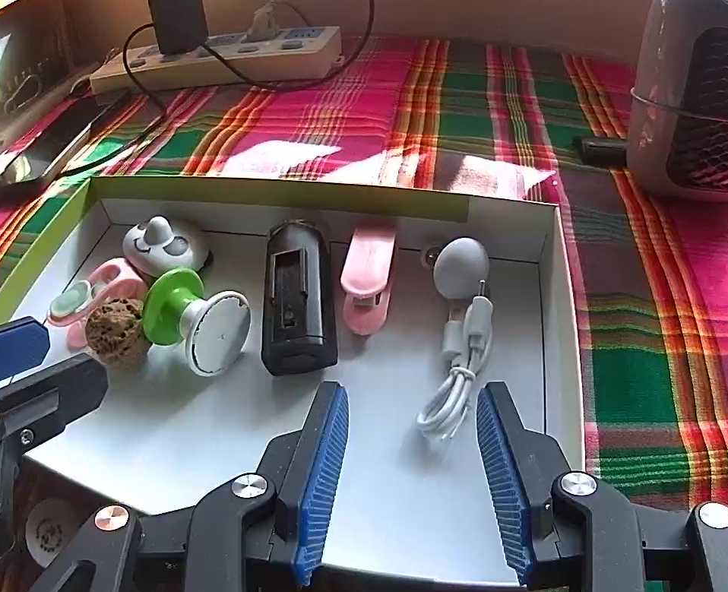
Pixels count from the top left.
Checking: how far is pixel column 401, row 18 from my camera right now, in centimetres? 41.4
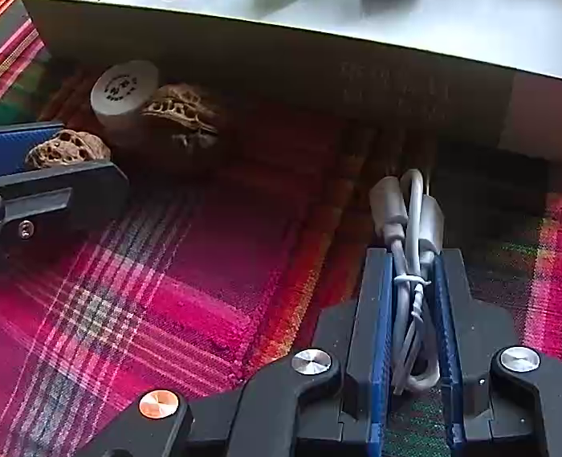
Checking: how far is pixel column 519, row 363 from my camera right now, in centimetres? 7.4
